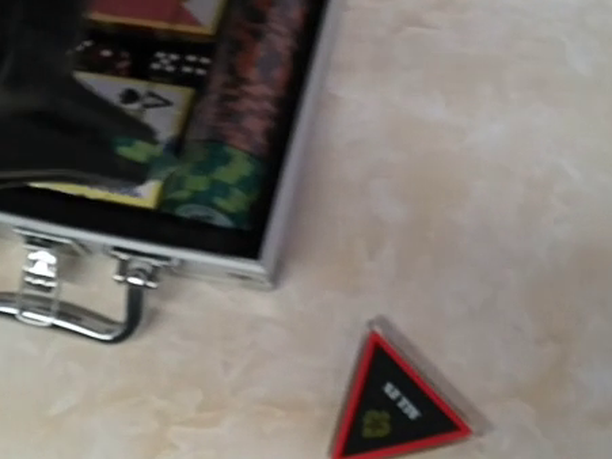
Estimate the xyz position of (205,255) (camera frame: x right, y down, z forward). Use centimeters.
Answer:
(-4.2, 1.1, 28.5)

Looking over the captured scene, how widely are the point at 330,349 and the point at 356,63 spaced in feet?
0.497

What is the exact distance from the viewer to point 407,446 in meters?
0.276

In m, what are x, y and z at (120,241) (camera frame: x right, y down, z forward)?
(-0.079, 0.005, 0.290)

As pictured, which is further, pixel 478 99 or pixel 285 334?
pixel 478 99

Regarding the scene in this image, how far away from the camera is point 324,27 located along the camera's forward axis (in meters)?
0.327

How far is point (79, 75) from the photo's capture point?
332 mm

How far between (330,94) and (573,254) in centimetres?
14.5

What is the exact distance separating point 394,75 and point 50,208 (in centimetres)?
18.4

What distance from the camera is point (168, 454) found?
288 mm

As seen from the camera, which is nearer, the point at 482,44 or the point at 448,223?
the point at 448,223

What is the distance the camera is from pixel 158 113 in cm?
32.0

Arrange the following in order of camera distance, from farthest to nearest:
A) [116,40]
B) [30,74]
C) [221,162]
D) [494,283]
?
[116,40] > [494,283] > [221,162] > [30,74]

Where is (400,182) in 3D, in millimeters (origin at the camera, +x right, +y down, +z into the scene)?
(46, -23, 331)

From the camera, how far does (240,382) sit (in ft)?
0.979

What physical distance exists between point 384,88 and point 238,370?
160 mm

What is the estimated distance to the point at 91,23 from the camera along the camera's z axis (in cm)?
34.5

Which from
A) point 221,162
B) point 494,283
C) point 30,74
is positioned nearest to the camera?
point 30,74

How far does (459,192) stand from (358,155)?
5.2 cm

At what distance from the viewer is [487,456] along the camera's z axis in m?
0.283

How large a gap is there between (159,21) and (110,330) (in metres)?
0.157

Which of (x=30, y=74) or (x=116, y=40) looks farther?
(x=116, y=40)

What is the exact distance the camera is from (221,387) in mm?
298
